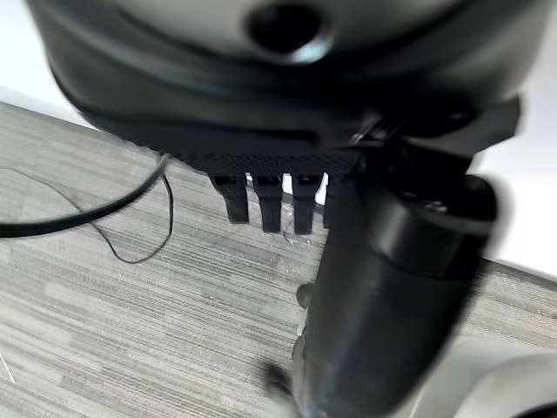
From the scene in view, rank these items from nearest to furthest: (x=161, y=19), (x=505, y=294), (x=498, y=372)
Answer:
1. (x=161, y=19)
2. (x=498, y=372)
3. (x=505, y=294)

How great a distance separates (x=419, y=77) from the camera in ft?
0.154

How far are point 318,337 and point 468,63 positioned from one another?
0.071 metres

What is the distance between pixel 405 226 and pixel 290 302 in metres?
0.565

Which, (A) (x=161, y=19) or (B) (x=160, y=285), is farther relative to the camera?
(B) (x=160, y=285)

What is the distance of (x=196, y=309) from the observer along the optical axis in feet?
1.963

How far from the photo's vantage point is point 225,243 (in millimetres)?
592

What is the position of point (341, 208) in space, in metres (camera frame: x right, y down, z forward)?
(0.012, -0.003, 0.064)

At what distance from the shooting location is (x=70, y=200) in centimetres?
62.2

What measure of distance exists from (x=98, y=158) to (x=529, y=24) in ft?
2.487

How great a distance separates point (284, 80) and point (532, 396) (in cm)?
12.6

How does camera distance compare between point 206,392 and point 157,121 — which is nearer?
point 157,121

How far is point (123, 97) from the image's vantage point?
4.4cm

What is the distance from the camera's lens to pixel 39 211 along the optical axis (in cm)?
62.8

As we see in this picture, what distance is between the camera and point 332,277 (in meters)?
0.068

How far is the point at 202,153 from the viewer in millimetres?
63

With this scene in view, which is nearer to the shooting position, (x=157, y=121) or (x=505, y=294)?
(x=157, y=121)

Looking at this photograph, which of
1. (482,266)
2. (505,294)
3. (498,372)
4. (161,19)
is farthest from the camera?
(505,294)

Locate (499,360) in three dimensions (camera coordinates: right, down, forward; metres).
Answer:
(0.078, 0.053, 0.098)

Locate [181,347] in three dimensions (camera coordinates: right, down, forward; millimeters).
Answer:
(-249, 291, 603)

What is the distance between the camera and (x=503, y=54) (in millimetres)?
45

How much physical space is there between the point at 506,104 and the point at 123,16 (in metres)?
0.079

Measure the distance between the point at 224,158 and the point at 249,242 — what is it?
529 mm
